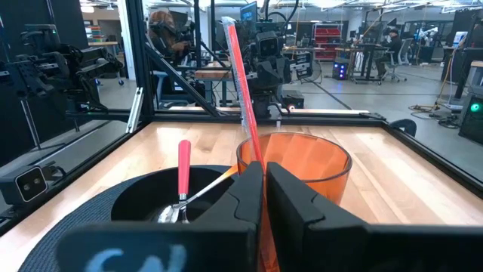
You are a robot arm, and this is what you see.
Under 20 cm from my fingertips to the orange cup? Answer in JSON.
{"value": true}
